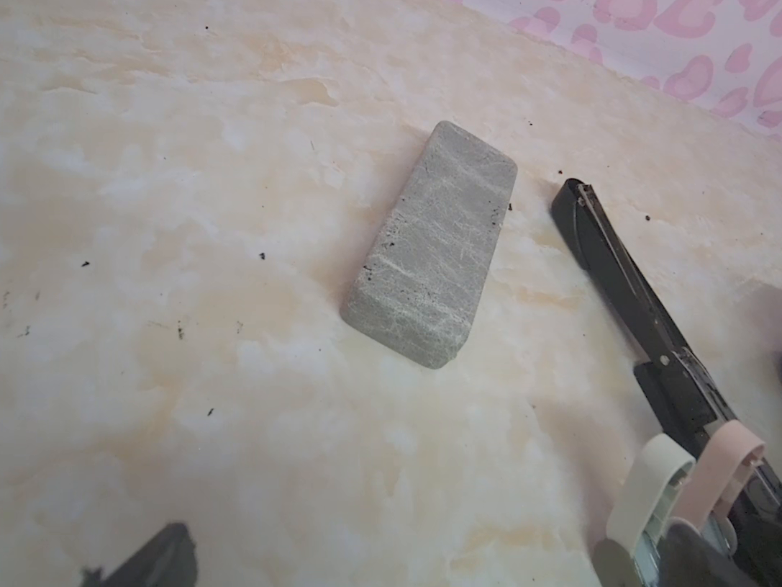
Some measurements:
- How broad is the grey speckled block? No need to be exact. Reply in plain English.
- My estimate is 63 millimetres.
